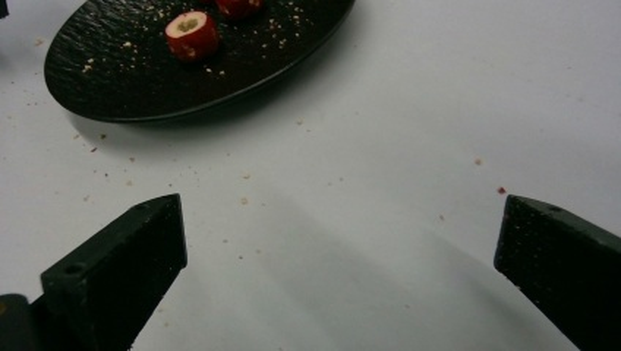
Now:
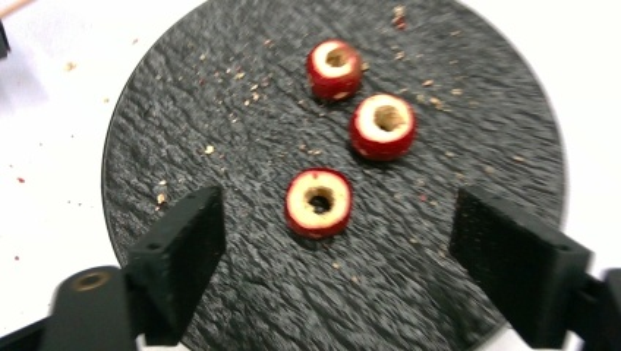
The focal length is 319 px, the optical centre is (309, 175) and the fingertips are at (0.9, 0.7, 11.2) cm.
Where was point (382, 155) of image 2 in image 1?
[240, 11]
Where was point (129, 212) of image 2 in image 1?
[67, 76]
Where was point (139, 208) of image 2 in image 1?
[73, 70]
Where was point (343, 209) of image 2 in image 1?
[202, 23]
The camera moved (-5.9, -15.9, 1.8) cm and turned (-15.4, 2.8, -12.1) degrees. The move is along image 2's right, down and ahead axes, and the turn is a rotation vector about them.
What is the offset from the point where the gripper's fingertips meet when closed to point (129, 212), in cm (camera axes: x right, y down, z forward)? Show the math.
Match in image 1: (67, 76)
Lens distortion: small
With the camera's turn undone = (67, 76) rotated by (15.4, -2.8, 12.1) degrees = (41, -101)
Parallax in y = -101 − 212 = -313 px
Pixels from centre = -101 − 175 = -276 px
Depth = (focal length × move down − pixels from centre × move ahead) ÷ parallax = (319 × (-15.9) − (-276) × 1.8) ÷ (-313) = (-5072.1 − (-496.8)) ÷ (-313) = -4575.3 ÷ (-313) = 14.6 cm
Right of the camera = (x − centre x) × depth ÷ focal length = (129 − 309) × 14.6 ÷ 319 = -8.2 cm
Down from the camera = (y − centre y) × depth ÷ focal length = (212 − 175) × 14.6 ÷ 319 = 1.7 cm
Offset = (right, down, depth) − fingertips = (-8.2, 1.7, 14.6) − (0.9, 0.7, 11.2) = (-9.1, 1.0, 3.4) cm
Would closing now pinch that exact spot? no
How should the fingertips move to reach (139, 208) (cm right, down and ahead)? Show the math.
Match in image 1: (73, 70)
Lens distortion: small
With the camera's turn undone = (73, 70) rotated by (15.4, -2.8, 12.1) degrees = (48, -107)
Parallax in y = -107 − 208 = -315 px
Pixels from centre = -107 − 175 = -282 px
Depth = (focal length × move down − pixels from centre × move ahead) ÷ parallax = (319 × (-15.9) − (-282) × 1.8) ÷ (-315) = (-5072.1 − (-507.6)) ÷ (-315) = -4564.5 ÷ (-315) = 14.5 cm
Right of the camera = (x − centre x) × depth ÷ focal length = (139 − 309) × 14.5 ÷ 319 = -7.7 cm
Down from the camera = (y − centre y) × depth ÷ focal length = (208 − 175) × 14.5 ÷ 319 = 1.5 cm
Offset = (right, down, depth) − fingertips = (-7.7, 1.5, 14.5) − (0.9, 0.7, 11.2) = (-8.6, 0.8, 3.3) cm
Would closing now pinch that exact spot? no
